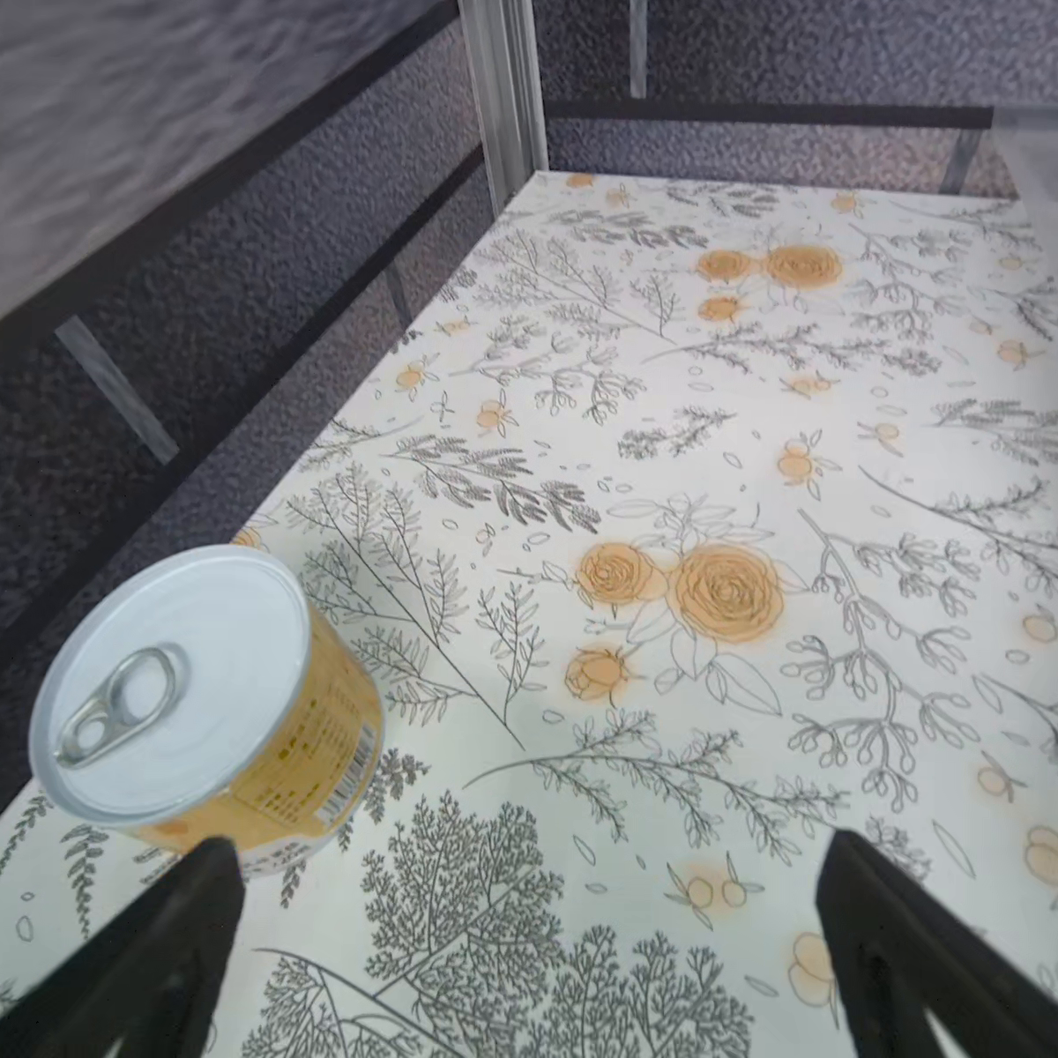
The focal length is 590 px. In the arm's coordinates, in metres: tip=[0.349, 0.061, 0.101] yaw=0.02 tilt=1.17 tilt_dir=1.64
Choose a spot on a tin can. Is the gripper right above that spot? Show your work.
Tin can: pixel (187, 698)
Spot straight below the gripper: (563, 941)
Error right in the picture ≈ -0.091 m
Error up in the picture ≈ 0.044 m
Picture right, in the arm's axes = (cos(yaw), sin(yaw)) = (cos(0.02), sin(0.02)) = (1.000, 0.020)
Picture up, in the arm's axes = (-sin(yaw), cos(yaw)) = (-0.020, 1.000)
Move = error right * picture right + error up * picture up = -0.091 * (1.000, 0.020) + 0.044 * (-0.020, 1.000) = (-0.092, 0.042) m
Target = tip + move = (0.349, 0.061) + (-0.092, 0.042) = (0.257, 0.103) m
Distance to move = sqrt((-0.092)^2 + 0.042^2) = 0.101 m
Lined up (within 0.02 m)? 0.101 >= 0.02, so no
